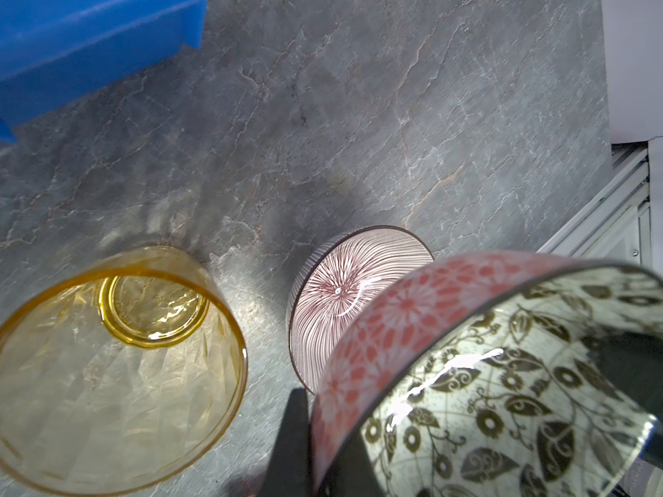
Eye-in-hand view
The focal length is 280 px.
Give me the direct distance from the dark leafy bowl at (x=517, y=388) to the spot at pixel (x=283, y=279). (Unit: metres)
0.148 metres
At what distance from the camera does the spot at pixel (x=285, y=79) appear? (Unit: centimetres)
18.7 centimetres
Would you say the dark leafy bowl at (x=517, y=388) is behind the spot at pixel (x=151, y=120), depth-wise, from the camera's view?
no
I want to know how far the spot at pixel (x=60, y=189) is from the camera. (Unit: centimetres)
14.7 centimetres
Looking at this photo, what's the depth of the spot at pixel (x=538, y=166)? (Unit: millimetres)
319 millimetres
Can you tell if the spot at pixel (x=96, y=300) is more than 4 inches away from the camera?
yes
